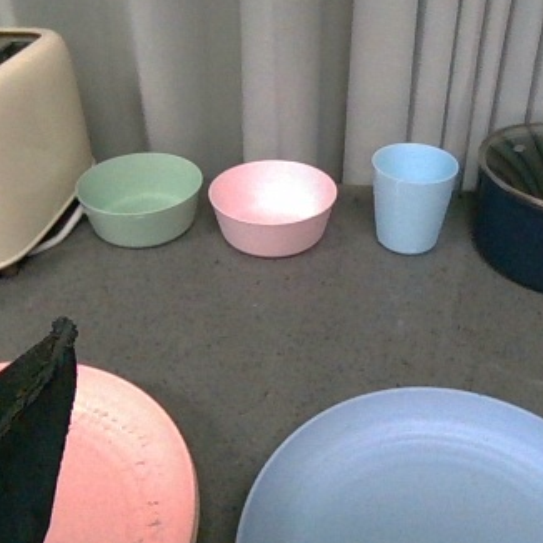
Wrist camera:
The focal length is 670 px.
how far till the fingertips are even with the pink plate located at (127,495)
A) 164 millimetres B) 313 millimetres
A
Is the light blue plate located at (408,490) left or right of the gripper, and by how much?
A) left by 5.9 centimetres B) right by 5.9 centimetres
B
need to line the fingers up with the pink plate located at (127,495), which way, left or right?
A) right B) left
B
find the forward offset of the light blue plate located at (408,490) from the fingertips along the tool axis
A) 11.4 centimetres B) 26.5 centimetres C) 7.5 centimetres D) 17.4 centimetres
D
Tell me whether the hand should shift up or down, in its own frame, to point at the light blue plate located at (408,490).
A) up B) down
B
